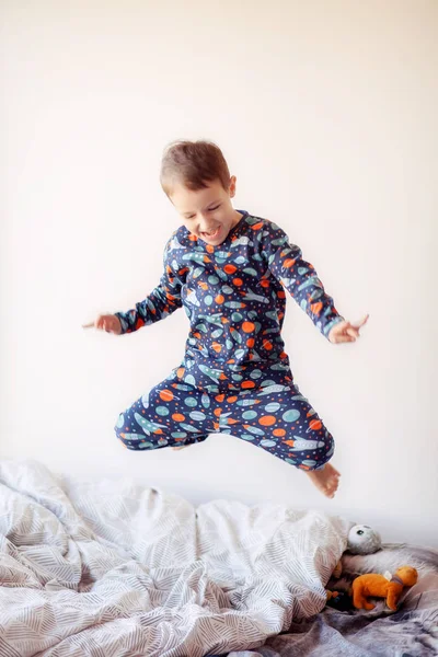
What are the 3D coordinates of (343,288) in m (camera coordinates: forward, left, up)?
(2.24, -0.41, 0.13)

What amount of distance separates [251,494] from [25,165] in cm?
148

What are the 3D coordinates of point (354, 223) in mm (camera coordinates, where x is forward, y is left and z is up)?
(2217, -437, 338)

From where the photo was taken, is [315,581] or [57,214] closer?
[315,581]

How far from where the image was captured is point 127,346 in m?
2.54

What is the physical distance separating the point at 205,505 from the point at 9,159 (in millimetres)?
1474

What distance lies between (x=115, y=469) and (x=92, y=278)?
74cm

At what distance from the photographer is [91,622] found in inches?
60.1

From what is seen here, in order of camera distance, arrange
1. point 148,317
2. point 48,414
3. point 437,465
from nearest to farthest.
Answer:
point 148,317
point 437,465
point 48,414

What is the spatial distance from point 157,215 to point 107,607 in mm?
1350

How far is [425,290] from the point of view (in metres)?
2.18

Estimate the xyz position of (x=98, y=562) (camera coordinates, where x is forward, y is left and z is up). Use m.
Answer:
(1.87, 0.33, -0.64)

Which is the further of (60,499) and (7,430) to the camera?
(7,430)

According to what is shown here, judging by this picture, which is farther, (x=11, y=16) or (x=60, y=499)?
(x=11, y=16)

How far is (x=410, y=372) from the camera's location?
2227 millimetres

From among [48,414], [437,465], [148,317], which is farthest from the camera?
[48,414]

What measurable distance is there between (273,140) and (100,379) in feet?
3.54

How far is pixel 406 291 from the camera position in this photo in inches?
86.6

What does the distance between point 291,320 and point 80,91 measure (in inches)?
44.7

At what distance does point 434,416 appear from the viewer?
7.30 feet

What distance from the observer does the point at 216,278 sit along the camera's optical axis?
5.36 ft

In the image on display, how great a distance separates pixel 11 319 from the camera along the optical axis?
2.67 m

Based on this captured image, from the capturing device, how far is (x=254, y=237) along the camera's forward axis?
5.22 ft
